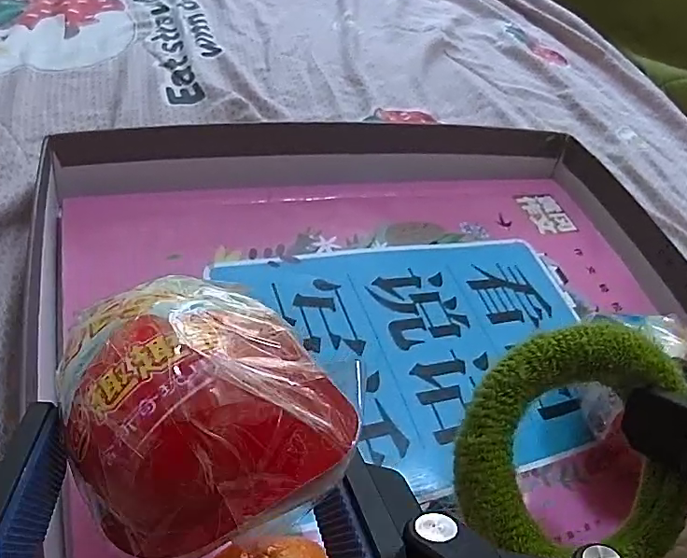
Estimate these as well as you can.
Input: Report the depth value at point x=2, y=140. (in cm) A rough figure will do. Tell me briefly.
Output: Along the camera's viewing axis, point x=2, y=140 is 25 centimetres out.
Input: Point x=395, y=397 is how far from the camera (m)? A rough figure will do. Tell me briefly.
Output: The camera sees point x=395, y=397 at a depth of 0.21 metres.
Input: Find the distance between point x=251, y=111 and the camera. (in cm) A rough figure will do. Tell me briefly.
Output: The range from the camera to point x=251, y=111 is 32 centimetres.
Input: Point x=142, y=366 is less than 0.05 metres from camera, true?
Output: no
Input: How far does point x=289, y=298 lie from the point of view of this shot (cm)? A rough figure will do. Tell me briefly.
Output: Along the camera's viewing axis, point x=289, y=298 is 23 centimetres out.
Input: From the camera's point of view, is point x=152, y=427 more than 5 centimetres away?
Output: yes
